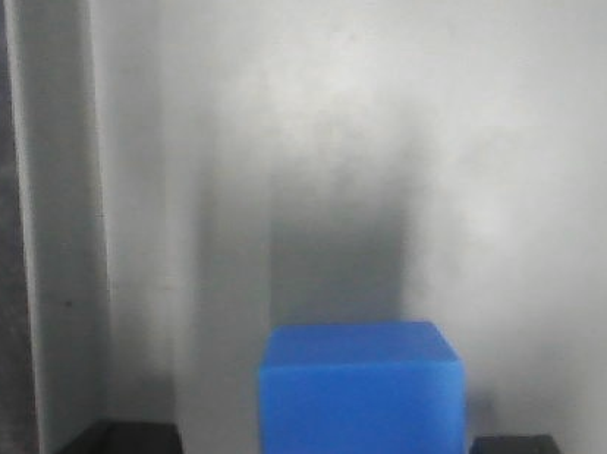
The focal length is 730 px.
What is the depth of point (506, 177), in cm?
14.9
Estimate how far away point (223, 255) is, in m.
0.151
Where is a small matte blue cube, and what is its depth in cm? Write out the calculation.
Pixel: (361, 400)
Endpoints: (262, 442), (464, 435)
Apparent span = sqrt((464 - 262)^2 + (442 - 435)^2) = 202 px
Real span ≈ 3.3 cm
Depth = focal length * real span / apparent span = 730 * 3.3 / 202 = 11.9 cm
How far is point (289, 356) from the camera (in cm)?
12.6
